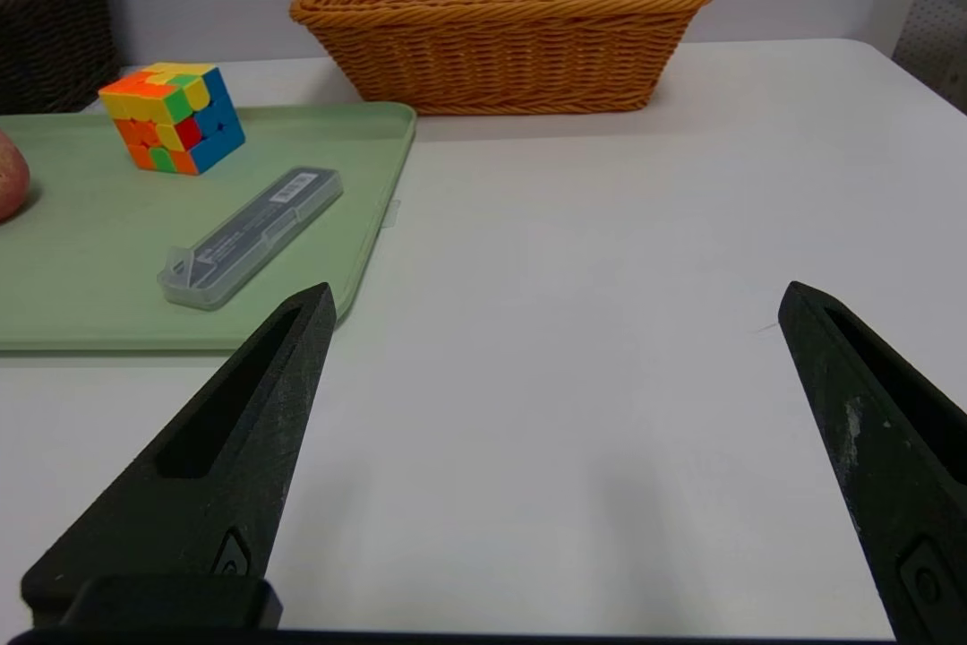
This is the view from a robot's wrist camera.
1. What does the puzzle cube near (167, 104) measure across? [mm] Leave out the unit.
76
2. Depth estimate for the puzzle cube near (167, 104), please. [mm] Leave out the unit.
366
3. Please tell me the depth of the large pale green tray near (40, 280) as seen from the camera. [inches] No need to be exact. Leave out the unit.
13
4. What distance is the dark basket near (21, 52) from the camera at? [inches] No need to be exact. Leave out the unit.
17
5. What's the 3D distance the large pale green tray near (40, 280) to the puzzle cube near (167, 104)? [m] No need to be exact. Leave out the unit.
0.13
